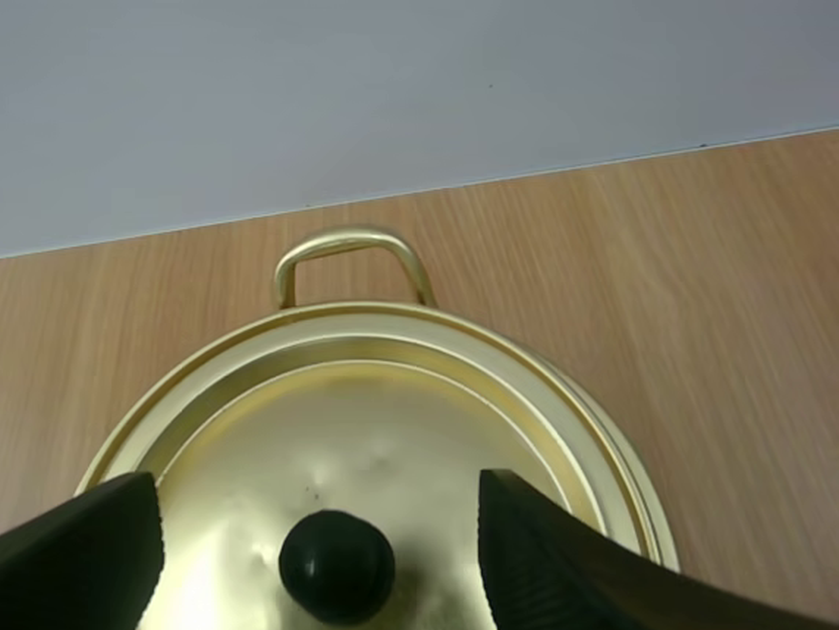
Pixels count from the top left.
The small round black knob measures 3 cm across.
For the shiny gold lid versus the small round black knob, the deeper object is the shiny gold lid.
